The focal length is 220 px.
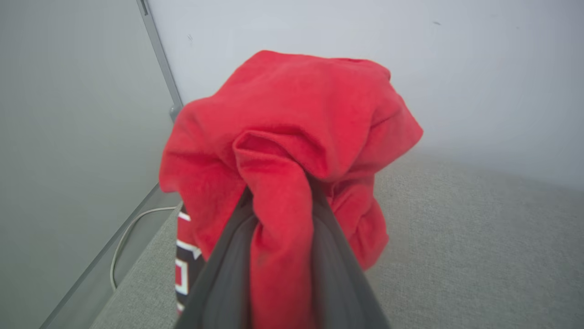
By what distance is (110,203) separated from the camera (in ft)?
1.772

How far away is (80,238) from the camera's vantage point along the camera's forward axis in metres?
0.487

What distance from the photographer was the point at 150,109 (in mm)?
583

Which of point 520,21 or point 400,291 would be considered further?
point 520,21

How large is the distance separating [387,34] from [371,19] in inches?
1.52

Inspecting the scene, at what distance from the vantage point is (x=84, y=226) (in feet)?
1.610

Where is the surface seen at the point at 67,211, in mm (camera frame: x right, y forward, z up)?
(-468, 447, -116)

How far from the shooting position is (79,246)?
488 millimetres

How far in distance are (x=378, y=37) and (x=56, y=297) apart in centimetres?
86.7

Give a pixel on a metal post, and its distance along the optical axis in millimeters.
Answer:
[159,54], 559 millimeters

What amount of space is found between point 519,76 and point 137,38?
0.761 meters

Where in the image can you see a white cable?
[122, 237]

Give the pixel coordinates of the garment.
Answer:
(292, 132)

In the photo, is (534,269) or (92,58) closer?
(534,269)

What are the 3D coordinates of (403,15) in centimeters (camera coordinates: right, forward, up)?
(19.1, 37.0, 23.9)

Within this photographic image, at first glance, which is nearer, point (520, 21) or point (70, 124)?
point (520, 21)

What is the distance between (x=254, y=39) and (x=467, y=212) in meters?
0.503

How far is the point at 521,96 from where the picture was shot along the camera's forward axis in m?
0.374

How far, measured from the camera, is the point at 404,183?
13.19 inches

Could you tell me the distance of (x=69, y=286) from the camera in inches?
19.03
